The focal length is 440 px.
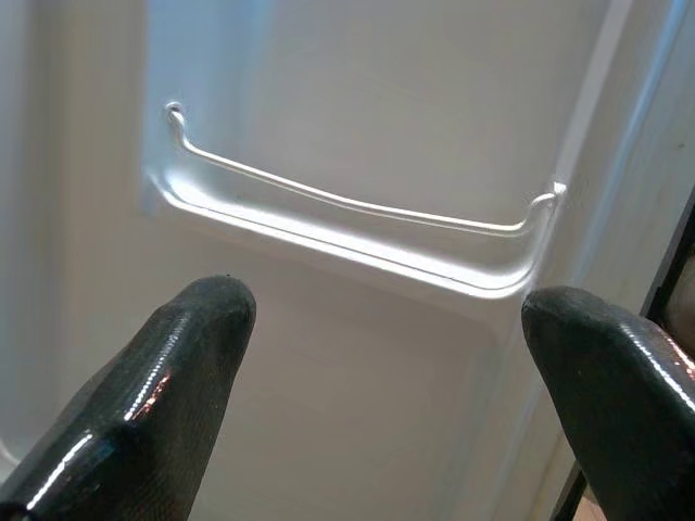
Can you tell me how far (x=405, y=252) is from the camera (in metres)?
0.215

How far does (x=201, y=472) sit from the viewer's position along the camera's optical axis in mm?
78

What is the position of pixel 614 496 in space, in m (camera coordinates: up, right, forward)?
(-0.038, 0.043, 0.071)

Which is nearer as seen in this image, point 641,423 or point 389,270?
point 641,423

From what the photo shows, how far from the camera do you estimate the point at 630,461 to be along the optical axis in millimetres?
66

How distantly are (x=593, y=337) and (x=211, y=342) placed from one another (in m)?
0.066

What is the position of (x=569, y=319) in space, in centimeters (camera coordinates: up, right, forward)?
(-1.1, 4.1, 8.3)

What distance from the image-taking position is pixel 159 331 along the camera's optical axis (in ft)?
0.232

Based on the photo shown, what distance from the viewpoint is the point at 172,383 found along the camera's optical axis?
0.206 feet

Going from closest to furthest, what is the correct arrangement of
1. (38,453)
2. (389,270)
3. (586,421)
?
(38,453), (586,421), (389,270)

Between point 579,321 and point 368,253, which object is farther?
point 368,253

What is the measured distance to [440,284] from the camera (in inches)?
8.07

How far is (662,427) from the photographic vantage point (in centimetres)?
6.0

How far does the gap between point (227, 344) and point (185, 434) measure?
0.78 inches

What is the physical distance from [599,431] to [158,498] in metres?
0.070

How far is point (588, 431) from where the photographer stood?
76 millimetres

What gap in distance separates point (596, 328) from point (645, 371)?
0.041 ft
